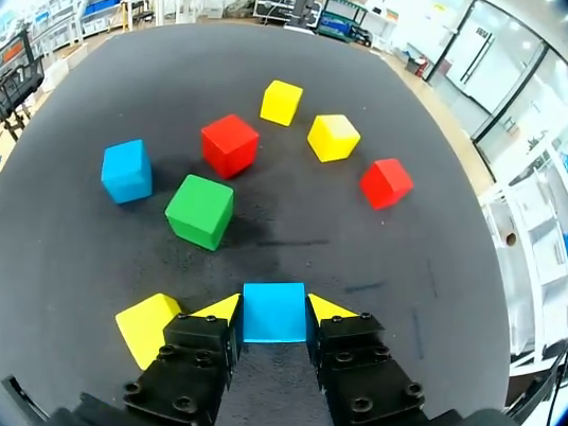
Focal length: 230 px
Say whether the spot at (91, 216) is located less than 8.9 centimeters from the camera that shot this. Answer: no
